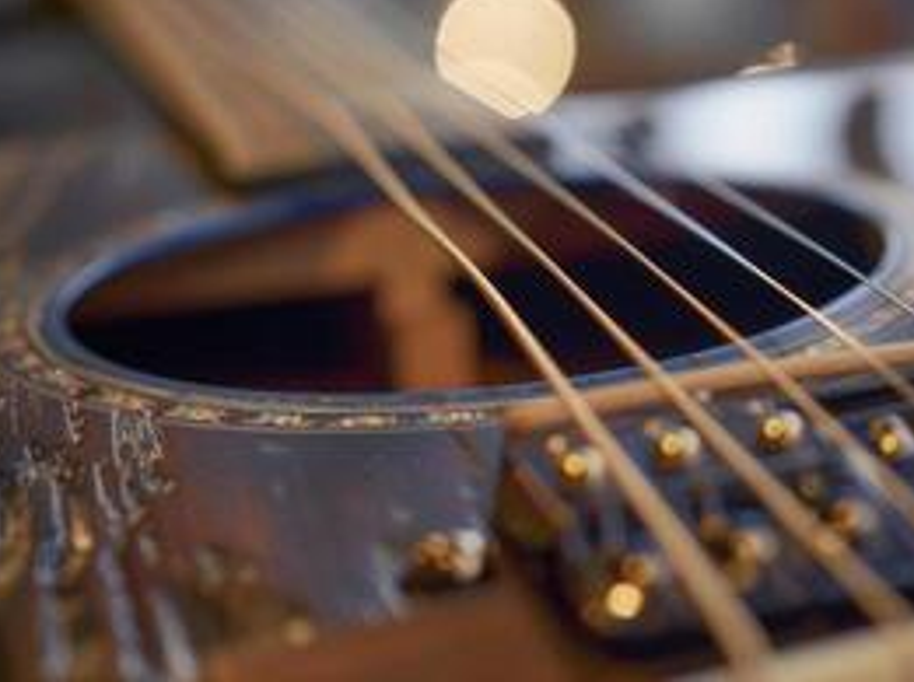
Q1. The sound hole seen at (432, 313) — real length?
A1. About 0.10 meters

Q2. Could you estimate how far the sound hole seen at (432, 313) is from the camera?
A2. About 0.28 meters

